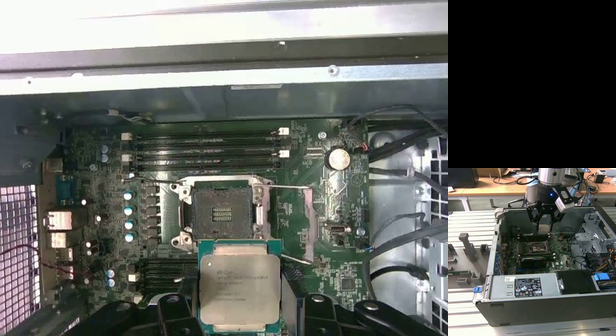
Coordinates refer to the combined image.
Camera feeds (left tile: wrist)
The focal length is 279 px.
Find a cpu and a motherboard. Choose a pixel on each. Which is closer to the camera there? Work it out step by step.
Cpu: pixel (239, 287), depth ≈ 15.1 cm
Motherboard: pixel (99, 203), depth ≈ 28.4 cm
Depths: 15.1 < 28.4
Closer to the camera: cpu
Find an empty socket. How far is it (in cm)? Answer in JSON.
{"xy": [222, 213], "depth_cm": 27.6}
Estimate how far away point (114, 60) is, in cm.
12.6
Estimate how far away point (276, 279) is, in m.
0.150
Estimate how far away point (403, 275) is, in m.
0.284
